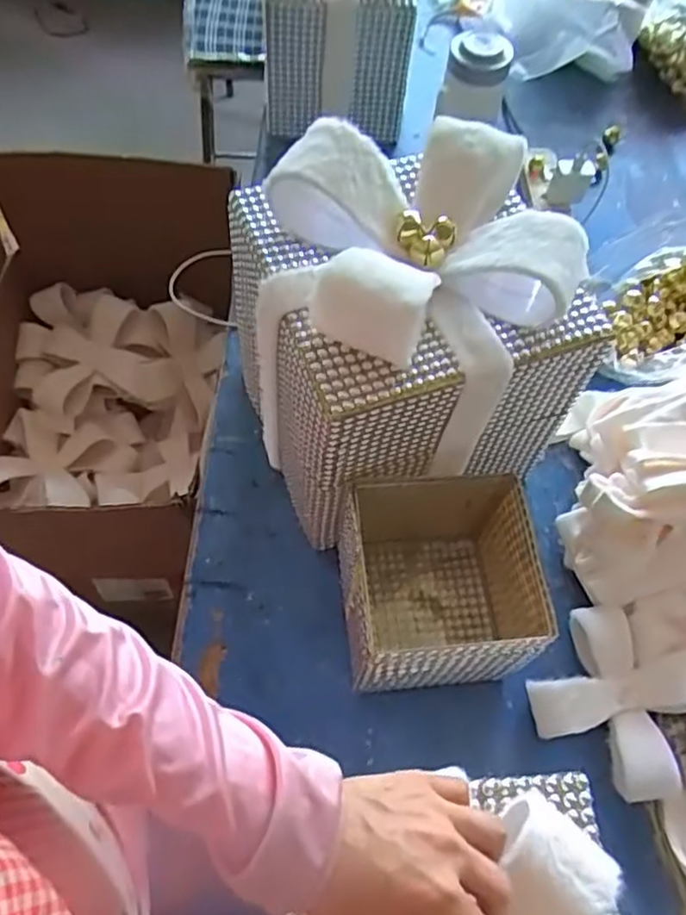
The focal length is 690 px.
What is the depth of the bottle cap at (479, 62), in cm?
118.8
